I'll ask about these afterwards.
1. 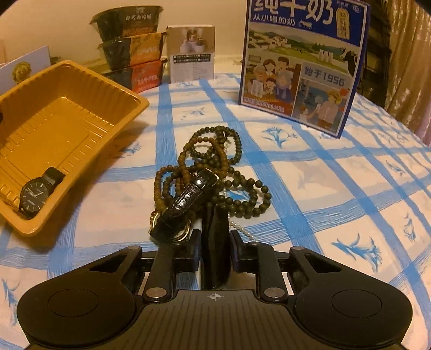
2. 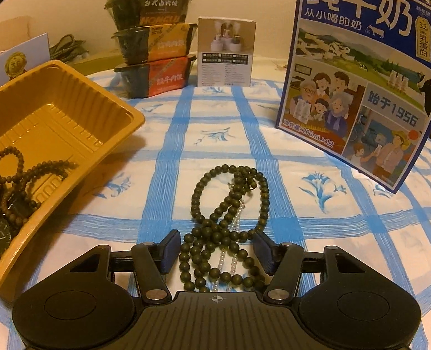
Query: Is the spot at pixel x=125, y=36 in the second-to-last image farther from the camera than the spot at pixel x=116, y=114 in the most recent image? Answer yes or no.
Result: Yes.
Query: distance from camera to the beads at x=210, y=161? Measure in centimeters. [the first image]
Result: 23.0 centimeters.
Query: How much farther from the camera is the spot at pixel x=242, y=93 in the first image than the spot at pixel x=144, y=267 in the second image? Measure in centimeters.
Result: 31.1 centimeters.
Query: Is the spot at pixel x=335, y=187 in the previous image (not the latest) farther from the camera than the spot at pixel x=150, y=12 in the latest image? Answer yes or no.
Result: No.
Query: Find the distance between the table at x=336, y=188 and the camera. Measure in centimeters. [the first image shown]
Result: 21.8 centimeters.
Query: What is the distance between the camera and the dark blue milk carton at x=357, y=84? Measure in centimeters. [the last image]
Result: 20.1 centimeters.
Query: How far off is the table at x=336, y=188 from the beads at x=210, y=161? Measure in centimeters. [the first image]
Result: 16.1 centimeters.
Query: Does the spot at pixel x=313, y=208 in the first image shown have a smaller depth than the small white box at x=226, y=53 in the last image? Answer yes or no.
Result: Yes.
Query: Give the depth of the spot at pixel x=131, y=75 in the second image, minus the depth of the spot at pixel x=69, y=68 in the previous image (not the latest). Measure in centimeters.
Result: 14.6 centimeters.
